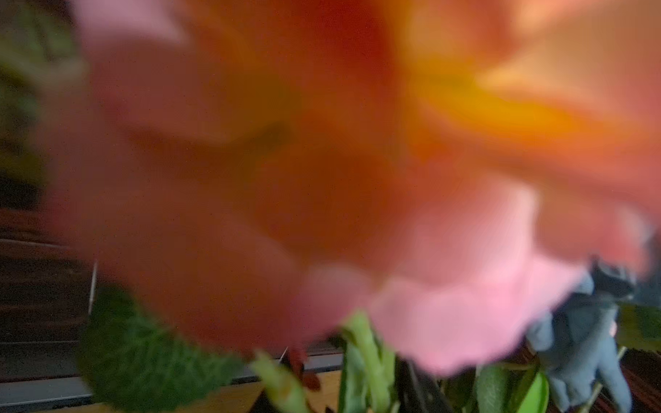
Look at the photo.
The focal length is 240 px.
1. From this vantage point, how far off is point [402, 338]?
[A] 1.6 inches
[B] 2.3 inches
[B]
2. Need depth of point [231, 397] from the camera.
[A] 11.8 inches
[B] 18.9 inches
[C] 30.0 inches
[D] 47.8 inches
[A]
3. Looking at this photo, what's the depth of point [280, 353]?
[A] 1.2 inches
[B] 0.6 inches
[C] 0.3 inches
[D] 2.5 inches
[D]
4. Give the depth of point [257, 393] relative to the camera.
[A] 26.8 inches
[B] 18.3 inches
[C] 12.5 inches
[C]
5. Point [413, 357] is how far from the camera?
[A] 4.9 inches
[B] 2.4 inches
[B]
